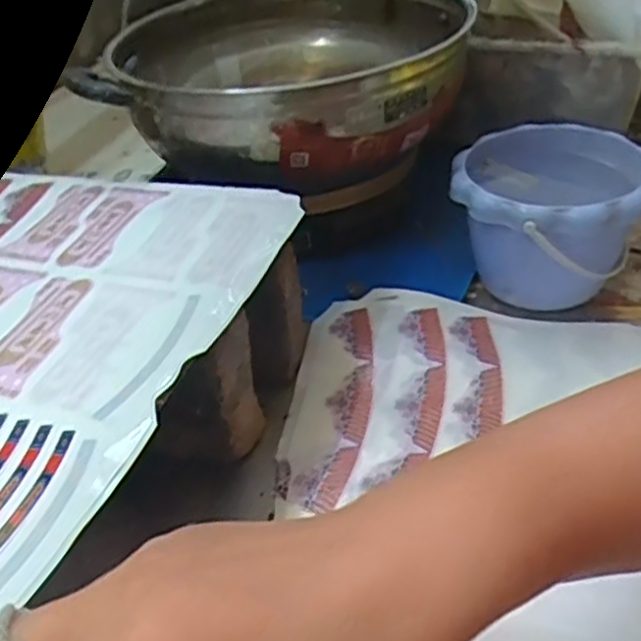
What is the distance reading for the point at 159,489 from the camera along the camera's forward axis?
499 millimetres

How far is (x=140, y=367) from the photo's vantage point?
403mm

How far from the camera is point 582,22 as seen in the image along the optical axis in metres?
0.800

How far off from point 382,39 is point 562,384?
1.402 ft

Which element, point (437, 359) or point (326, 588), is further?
point (437, 359)

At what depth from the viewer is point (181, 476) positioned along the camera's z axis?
50.8cm

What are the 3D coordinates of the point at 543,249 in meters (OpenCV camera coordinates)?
(0.168, -0.053, 0.547)

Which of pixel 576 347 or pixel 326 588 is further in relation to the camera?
pixel 576 347

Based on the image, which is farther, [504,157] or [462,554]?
[504,157]

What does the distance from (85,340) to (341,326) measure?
9.44 inches

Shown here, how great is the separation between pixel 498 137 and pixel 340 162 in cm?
14.7

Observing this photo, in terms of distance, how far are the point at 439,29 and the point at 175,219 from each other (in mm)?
345

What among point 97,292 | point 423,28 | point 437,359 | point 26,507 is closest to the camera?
point 26,507

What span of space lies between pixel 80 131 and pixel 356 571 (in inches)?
31.75

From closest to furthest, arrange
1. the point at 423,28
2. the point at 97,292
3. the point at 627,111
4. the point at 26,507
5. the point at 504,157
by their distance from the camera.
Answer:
the point at 26,507, the point at 97,292, the point at 504,157, the point at 423,28, the point at 627,111

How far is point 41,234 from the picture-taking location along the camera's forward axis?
0.535 m

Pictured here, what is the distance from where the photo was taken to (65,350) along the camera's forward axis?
422mm

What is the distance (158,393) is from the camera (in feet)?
1.272

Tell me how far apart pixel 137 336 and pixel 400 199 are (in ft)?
1.133

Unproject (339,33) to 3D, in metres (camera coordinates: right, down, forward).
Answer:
(0.020, -0.313, 0.789)

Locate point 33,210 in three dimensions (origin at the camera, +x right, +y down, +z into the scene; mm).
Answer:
(-232, -89, 572)

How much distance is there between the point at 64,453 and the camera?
0.361 metres

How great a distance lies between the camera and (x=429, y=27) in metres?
0.708
